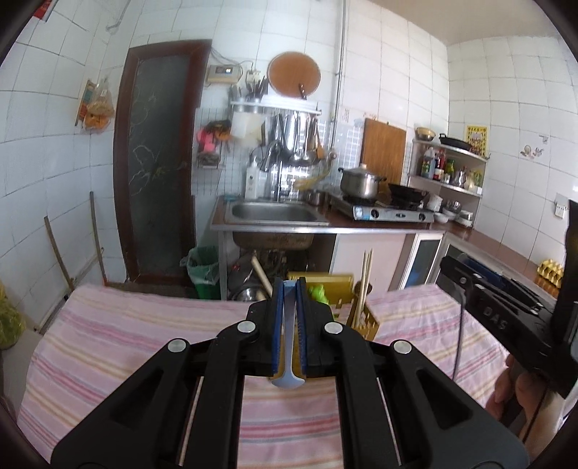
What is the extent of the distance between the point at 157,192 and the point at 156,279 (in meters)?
0.715

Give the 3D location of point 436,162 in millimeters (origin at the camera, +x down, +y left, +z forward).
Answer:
(-581, -1270, 1560)

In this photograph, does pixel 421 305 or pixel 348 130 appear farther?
pixel 348 130

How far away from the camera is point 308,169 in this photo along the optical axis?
150.2cm

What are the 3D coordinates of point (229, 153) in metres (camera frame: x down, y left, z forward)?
(-0.501, 0.387, 1.365)

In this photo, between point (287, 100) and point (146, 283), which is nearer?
point (287, 100)

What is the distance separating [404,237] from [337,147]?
787 mm

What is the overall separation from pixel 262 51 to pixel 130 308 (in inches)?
62.81

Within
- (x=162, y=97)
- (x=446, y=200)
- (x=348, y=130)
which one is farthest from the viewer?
(x=446, y=200)

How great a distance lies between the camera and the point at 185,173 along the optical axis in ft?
4.462

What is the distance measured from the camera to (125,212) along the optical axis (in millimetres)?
1337

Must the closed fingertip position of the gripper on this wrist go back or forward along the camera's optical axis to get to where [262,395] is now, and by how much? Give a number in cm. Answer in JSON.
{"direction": "forward", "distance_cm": 14.0}

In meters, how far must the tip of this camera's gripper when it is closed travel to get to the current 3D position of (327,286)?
0.214

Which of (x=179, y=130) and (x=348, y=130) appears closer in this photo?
(x=179, y=130)

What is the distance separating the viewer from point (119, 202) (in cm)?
129.2

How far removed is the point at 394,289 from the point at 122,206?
2.068 metres

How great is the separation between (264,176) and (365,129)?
0.851m

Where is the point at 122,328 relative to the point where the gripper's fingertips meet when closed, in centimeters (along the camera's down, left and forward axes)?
(16.1, 32.9, 18.7)

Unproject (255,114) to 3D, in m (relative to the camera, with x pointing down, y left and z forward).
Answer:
(-0.695, 0.203, 1.215)

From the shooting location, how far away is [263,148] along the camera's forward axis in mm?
1332

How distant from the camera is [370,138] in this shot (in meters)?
1.535

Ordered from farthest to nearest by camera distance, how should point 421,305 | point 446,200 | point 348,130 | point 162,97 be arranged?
point 446,200
point 348,130
point 162,97
point 421,305

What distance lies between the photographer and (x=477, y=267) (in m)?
0.164

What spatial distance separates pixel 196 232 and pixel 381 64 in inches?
78.53

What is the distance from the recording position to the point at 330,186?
1.572 meters

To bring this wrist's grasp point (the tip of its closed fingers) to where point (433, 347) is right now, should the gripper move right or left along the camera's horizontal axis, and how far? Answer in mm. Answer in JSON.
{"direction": "right", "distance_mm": 316}

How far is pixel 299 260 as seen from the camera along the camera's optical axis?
149.4 centimetres
